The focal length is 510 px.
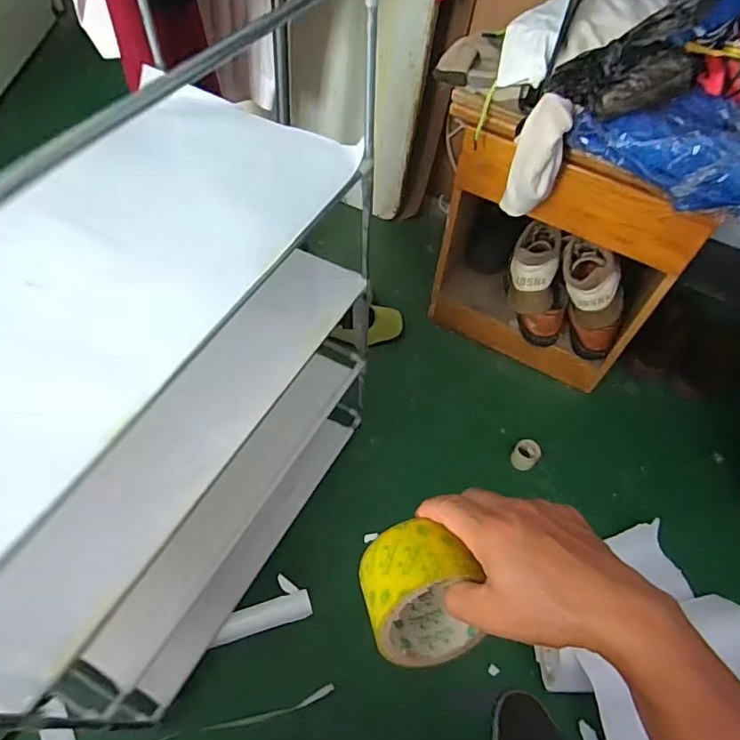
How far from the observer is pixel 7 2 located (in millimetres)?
1688

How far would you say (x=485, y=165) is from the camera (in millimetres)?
851

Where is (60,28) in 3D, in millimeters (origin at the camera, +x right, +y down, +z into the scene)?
(-1085, -1183, 1924)

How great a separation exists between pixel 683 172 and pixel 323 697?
842mm

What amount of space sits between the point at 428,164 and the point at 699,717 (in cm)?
130.4

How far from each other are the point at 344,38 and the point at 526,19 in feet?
2.040

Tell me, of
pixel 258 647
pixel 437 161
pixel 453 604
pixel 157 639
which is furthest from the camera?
pixel 437 161

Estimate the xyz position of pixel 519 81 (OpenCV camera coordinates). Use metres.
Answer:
(0.201, -0.379, 0.711)

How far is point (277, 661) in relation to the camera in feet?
2.467

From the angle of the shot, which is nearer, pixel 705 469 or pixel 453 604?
pixel 453 604

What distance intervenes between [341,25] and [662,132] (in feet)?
2.870

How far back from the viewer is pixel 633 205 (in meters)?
0.767

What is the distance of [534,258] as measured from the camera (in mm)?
963

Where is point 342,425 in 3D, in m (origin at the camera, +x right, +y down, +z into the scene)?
(-0.049, 0.109, 0.940)

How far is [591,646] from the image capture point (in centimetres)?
27.3

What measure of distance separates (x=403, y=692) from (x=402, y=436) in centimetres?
45.9

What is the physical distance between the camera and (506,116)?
74.6 centimetres

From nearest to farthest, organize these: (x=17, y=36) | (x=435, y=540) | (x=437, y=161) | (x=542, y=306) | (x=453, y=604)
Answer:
1. (x=453, y=604)
2. (x=435, y=540)
3. (x=542, y=306)
4. (x=437, y=161)
5. (x=17, y=36)

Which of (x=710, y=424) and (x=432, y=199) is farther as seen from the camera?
(x=432, y=199)

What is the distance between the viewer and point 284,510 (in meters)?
0.856

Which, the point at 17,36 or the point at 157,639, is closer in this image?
the point at 157,639

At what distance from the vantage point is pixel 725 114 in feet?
2.120

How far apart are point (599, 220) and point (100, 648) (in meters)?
0.870
